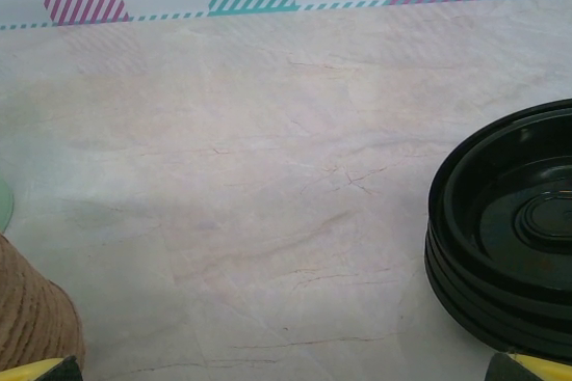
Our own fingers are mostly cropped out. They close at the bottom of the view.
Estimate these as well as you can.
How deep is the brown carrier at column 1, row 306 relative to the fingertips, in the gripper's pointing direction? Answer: 0.4 in
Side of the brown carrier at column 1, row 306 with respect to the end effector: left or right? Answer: left
